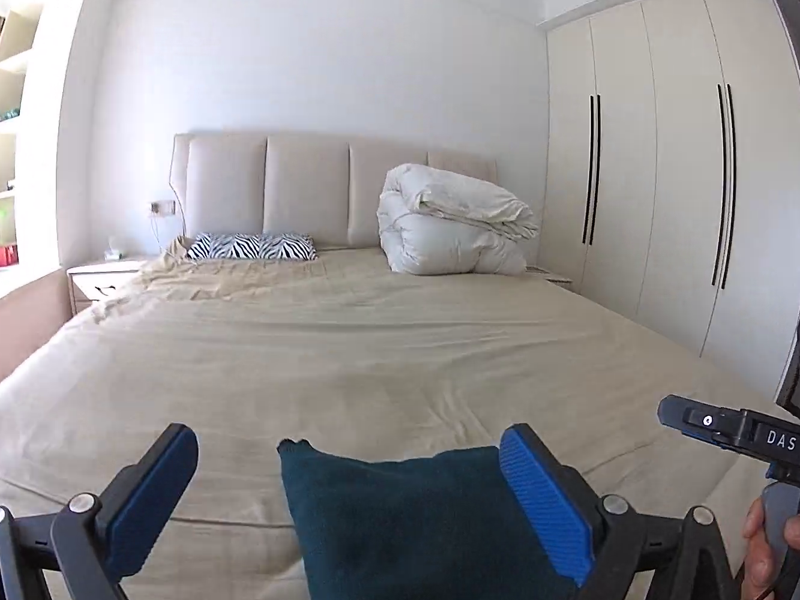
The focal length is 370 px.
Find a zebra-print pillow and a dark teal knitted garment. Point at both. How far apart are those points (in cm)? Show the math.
Zebra-print pillow: pixel (253, 247), depth: about 162.1 cm
Dark teal knitted garment: pixel (406, 538), depth: about 28.8 cm
Offset across the image: about 69.5 cm
Depth offset = 162.1 - 28.8 = 133.3 cm
Straight-line distance = sqrt(offset across the image^2 + depth offset^2) = sqrt(69.5^2 + 133.3^2) = 150.3 cm
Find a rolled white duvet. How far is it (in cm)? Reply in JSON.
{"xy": [455, 226], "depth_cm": 141.7}
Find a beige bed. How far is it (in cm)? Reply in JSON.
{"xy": [346, 346], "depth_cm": 75.8}
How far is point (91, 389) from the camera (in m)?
0.483
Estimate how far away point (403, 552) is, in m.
0.272
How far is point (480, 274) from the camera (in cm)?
154.0
